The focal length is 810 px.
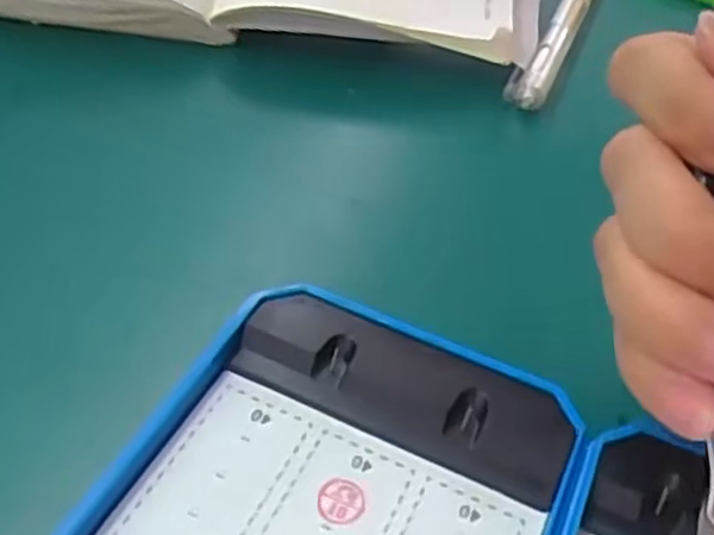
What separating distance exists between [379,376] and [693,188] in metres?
0.084

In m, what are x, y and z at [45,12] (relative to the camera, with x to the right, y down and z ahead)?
(-0.118, -0.097, 0.309)

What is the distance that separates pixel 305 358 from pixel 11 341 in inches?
7.02

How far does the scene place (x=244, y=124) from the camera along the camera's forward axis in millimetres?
323

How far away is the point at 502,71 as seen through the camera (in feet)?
0.997

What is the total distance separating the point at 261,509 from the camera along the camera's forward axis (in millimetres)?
175

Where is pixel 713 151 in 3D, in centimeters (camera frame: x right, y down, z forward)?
(6.9, -2.3, 15.4)

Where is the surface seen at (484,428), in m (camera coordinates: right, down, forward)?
(0.029, 0.037, 0.187)

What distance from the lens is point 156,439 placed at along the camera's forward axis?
0.184 metres

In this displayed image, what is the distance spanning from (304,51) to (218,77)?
0.117 ft

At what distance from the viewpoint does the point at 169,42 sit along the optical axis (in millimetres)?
314

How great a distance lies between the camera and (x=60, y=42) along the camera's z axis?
31.8 cm

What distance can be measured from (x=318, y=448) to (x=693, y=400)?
8.1cm

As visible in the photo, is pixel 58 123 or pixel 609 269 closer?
pixel 609 269

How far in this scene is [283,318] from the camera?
204 millimetres

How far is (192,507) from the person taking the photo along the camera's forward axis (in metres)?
0.174

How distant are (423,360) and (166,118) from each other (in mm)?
176

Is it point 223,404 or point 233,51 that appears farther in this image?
point 233,51

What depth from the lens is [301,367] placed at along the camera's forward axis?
198 millimetres

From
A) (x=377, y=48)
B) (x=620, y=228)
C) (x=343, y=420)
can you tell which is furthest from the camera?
(x=377, y=48)

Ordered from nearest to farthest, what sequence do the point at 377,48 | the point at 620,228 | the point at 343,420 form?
1. the point at 620,228
2. the point at 343,420
3. the point at 377,48

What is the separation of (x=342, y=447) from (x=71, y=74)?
20.8 cm

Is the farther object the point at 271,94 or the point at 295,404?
the point at 271,94
